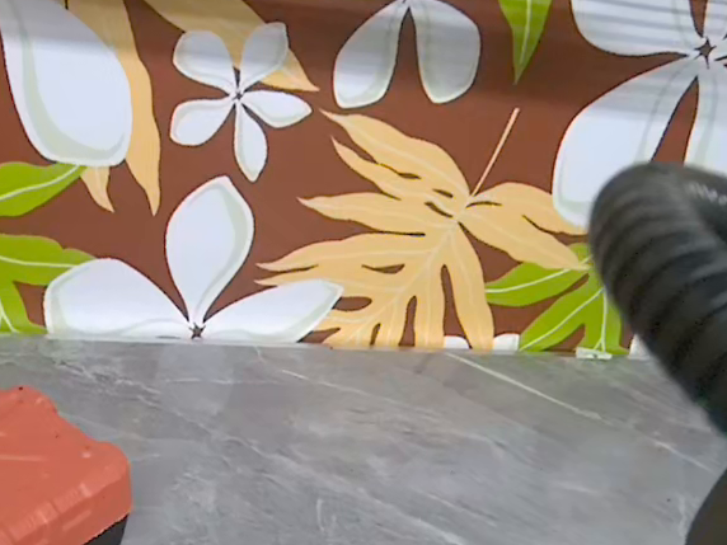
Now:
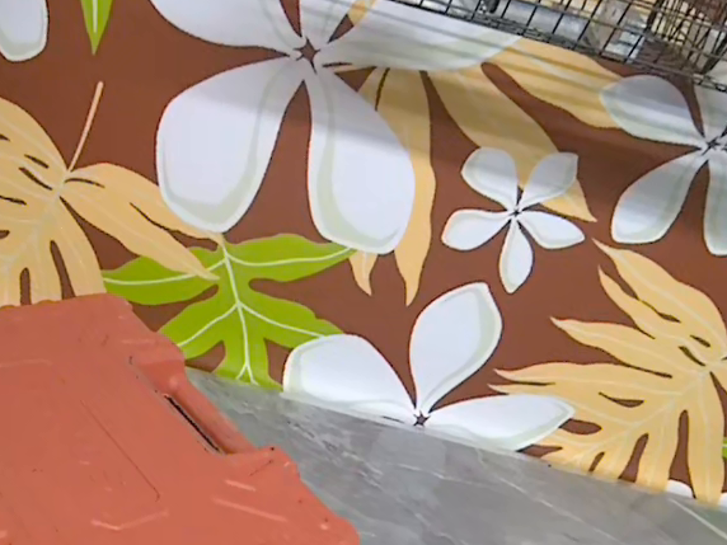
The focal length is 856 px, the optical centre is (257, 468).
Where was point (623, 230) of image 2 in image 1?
[346, 95]
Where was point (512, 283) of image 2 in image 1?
[253, 171]
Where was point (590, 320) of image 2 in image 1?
[336, 194]
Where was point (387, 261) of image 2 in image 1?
[120, 172]
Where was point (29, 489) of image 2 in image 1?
out of view
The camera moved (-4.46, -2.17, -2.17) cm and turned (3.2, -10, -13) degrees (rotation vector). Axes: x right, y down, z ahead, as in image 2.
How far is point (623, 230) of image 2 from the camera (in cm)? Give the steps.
Match in image 1: (346, 95)
Lens distortion: small, but non-square pixels can throw off triangulation
Depth ≈ 60.0 cm
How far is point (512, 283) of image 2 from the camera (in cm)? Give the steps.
Match in image 1: (253, 171)
Lens distortion: small, but non-square pixels can throw off triangulation
Depth ≈ 62.8 cm
